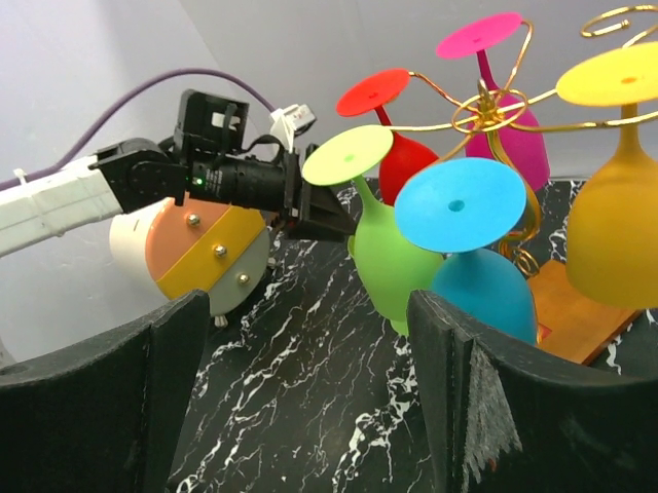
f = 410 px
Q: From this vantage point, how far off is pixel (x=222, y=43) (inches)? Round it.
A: About 36 inches.
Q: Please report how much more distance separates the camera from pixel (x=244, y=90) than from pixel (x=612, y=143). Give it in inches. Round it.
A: 14 inches farther.
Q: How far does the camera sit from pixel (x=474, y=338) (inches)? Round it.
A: That's 4 inches.
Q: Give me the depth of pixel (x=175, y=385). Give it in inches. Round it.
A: That's 4 inches.
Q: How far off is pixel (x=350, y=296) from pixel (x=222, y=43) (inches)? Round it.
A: Straight line: 26 inches.
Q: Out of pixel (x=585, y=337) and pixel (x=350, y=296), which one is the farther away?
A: Probably pixel (x=350, y=296).
